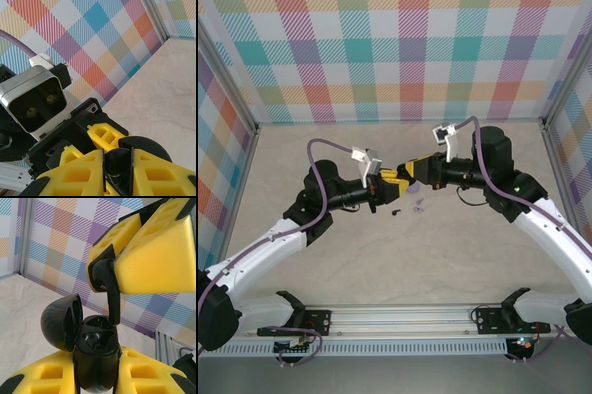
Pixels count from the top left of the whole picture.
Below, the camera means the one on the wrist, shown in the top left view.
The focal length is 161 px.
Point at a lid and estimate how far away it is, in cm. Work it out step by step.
Pixel: (152, 144)
Endpoints: (120, 138), (167, 152)
Size in the image = sqrt((167 - 120)^2 + (152 - 138)^2) = 49 px
Real size: about 3.4 cm
Depth = focal length * real size / size in the image = 161 * 3.4 / 49 = 11.2 cm
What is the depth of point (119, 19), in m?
0.716
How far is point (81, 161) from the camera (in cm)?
7.5
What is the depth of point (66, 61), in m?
0.673
